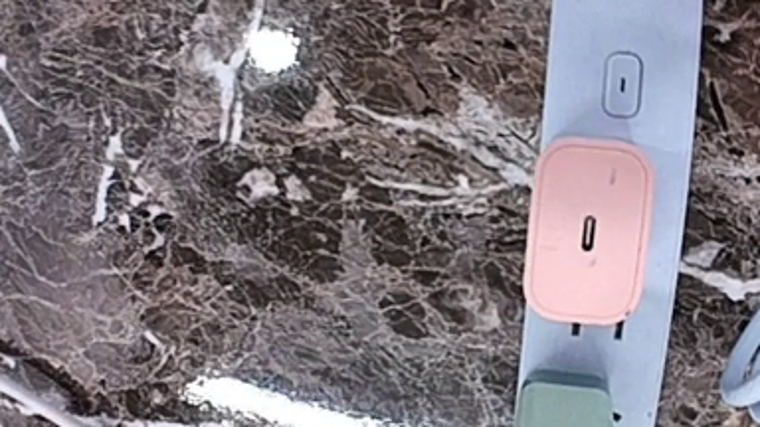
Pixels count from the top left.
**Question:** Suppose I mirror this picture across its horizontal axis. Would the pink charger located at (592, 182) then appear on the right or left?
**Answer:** right

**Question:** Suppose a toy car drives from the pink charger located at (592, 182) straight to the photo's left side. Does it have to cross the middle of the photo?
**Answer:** yes

